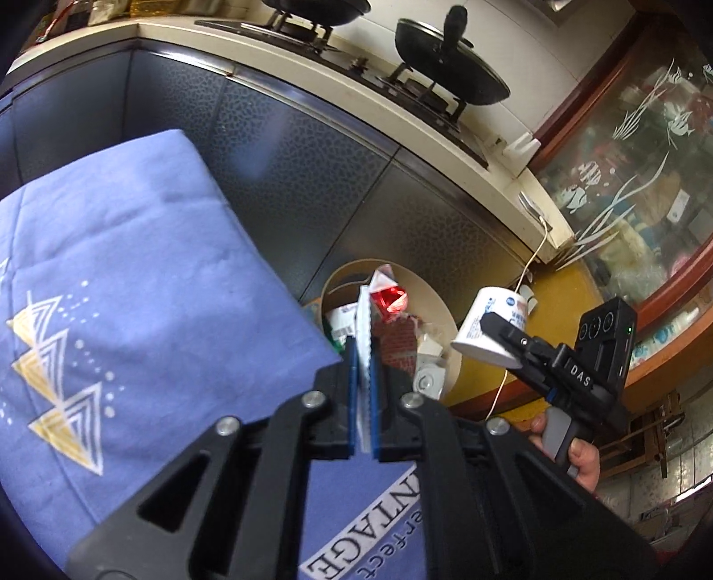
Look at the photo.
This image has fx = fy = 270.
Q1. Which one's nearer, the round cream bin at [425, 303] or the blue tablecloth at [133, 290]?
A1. The closer one is the blue tablecloth.

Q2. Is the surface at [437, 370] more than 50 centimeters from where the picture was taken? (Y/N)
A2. N

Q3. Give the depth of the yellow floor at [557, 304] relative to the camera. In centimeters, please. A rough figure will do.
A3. Roughly 44 centimeters.

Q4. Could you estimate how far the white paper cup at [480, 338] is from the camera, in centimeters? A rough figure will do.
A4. It's roughly 21 centimeters from the lens.

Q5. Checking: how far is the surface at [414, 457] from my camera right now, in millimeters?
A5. Estimated at 64 millimeters.

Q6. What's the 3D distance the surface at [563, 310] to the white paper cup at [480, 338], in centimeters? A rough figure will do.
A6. I'd say 36 centimeters.

